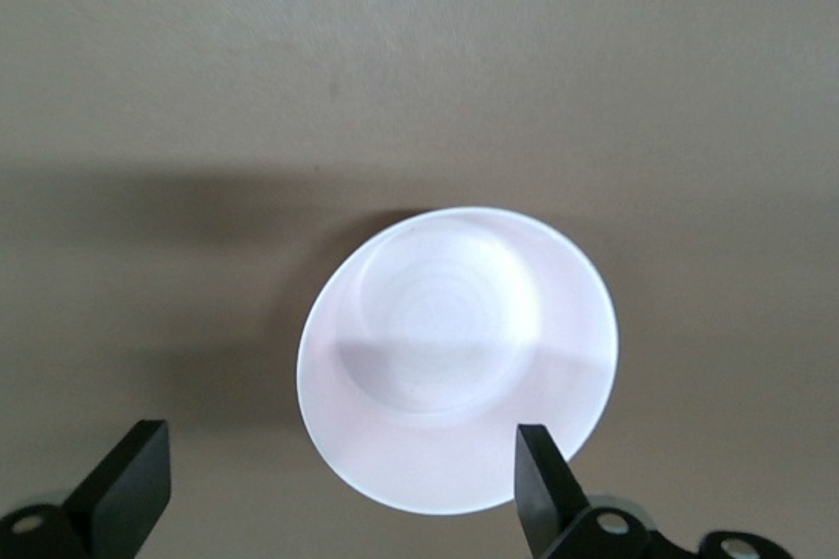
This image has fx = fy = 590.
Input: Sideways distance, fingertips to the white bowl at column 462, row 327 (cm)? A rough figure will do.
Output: 5 centimetres right, roughly.
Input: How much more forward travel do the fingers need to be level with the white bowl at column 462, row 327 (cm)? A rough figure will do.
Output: 9 centimetres ahead.
